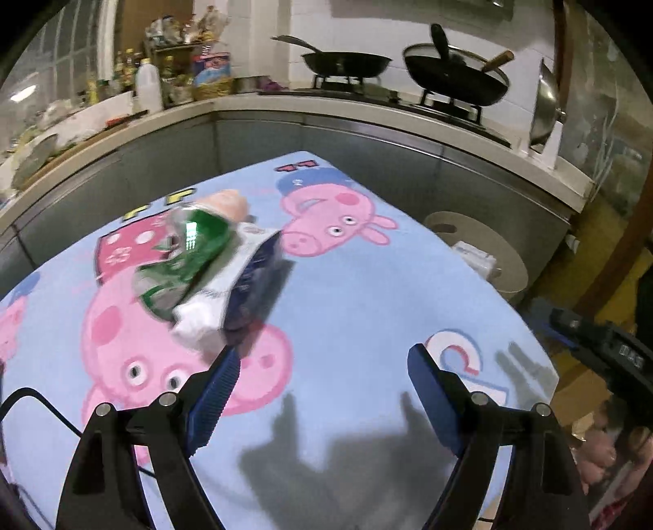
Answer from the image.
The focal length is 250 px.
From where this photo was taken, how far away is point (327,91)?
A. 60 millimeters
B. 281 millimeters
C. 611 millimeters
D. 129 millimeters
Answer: C
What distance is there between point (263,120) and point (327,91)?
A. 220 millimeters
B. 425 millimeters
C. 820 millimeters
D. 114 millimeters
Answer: A
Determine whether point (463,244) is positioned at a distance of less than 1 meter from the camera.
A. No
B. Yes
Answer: B
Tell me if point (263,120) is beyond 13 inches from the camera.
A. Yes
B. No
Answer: A
